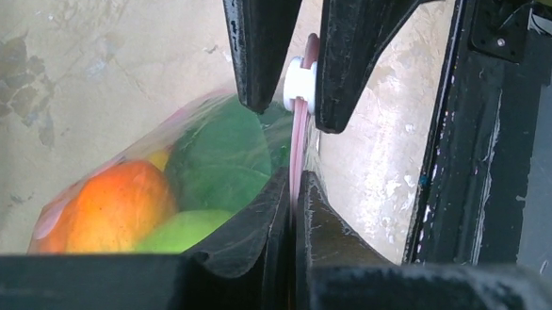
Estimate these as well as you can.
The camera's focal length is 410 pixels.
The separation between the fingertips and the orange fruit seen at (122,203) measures 12 cm.
